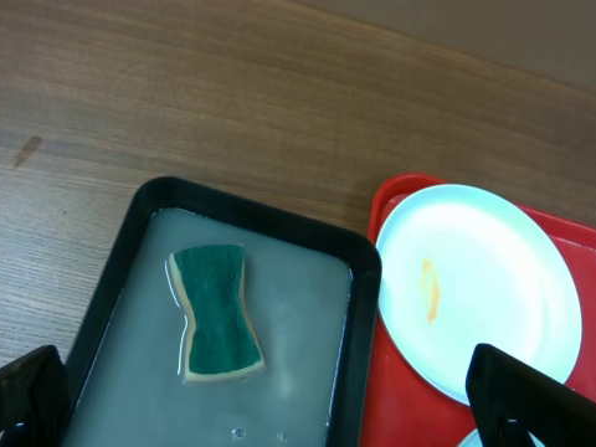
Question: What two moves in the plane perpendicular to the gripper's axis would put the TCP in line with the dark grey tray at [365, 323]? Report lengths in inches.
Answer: 2.8 in to the right, then 4.7 in down.

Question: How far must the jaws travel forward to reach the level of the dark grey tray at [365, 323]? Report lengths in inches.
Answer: 6.3 in.

